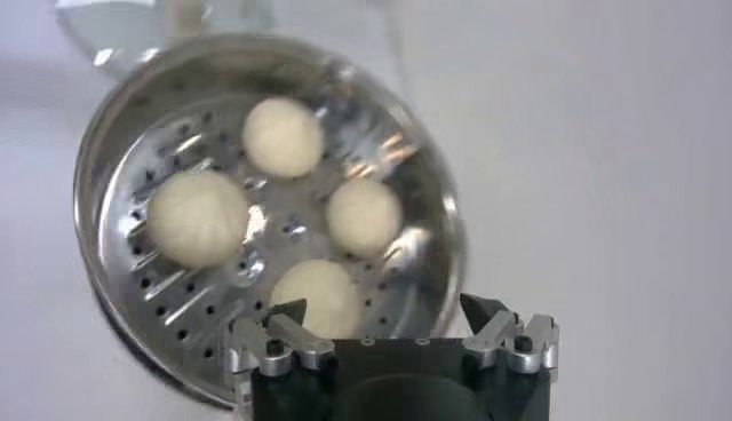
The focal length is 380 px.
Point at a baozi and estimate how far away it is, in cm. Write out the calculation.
Pixel: (283, 136)
Endpoints: (244, 124), (323, 151)
Apparent span = sqrt((323 - 244)^2 + (151 - 124)^2) = 83 px
Real span ≈ 7.5 cm
Distance from the camera = focal length * real span / apparent span = 380 * 7.5 / 83 = 34.3 cm
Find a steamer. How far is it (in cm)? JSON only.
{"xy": [84, 205], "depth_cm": 21.3}
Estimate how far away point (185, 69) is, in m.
0.290
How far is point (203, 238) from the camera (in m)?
0.270
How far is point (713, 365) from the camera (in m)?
0.415
